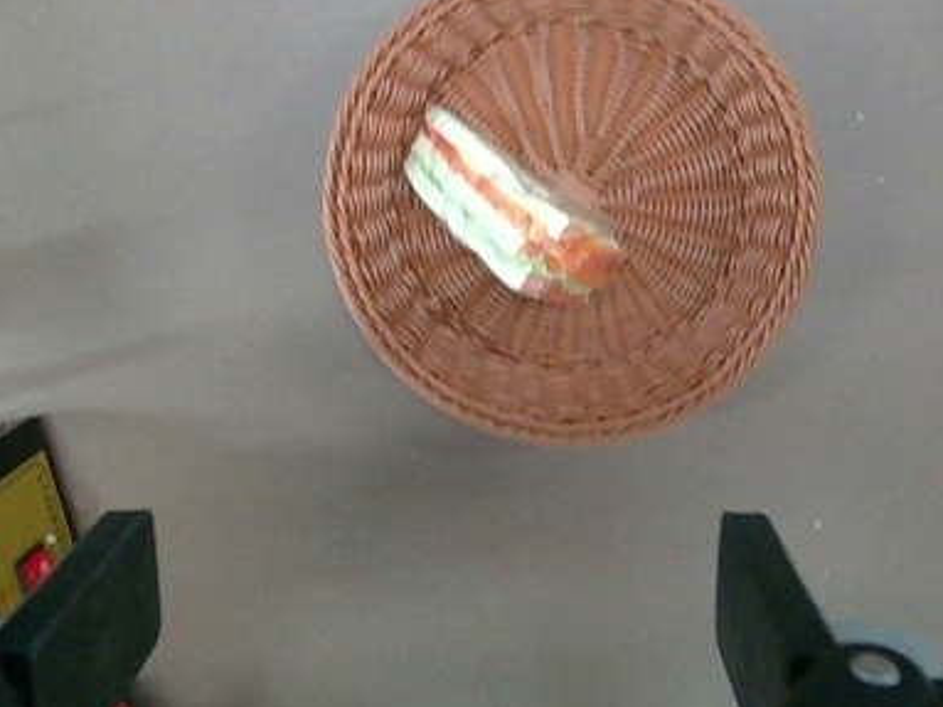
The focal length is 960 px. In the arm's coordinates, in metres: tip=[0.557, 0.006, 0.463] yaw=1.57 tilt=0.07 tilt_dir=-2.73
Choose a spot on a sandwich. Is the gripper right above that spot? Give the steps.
Sandwich: pixel (510, 203)
Where the gripper would land: (506, 254)
Error right in the image ~ 0.002 m
Error up in the image ~ 0.025 m
Image right, in the arm's axes = (cos(yaw), sin(yaw)) = (cos(1.57), sin(1.57)) = (0.001, 1.000)
Image up, in the arm's axes = (-sin(yaw), cos(yaw)) = (-1.000, 0.001)
Move = error right * image right + error up * image up = 0.002 * (0.001, 1.000) + 0.025 * (-1.000, 0.001) = (-0.025, 0.002) m
New position = tip + move = (0.557, 0.006) + (-0.025, 0.002) = (0.532, 0.008) m
Distance to move = sqrt((-0.025)**2 + 0.002**2) = 0.025 m
Lined up (within 0.02 m)? 0.025 >= 0.02, so no
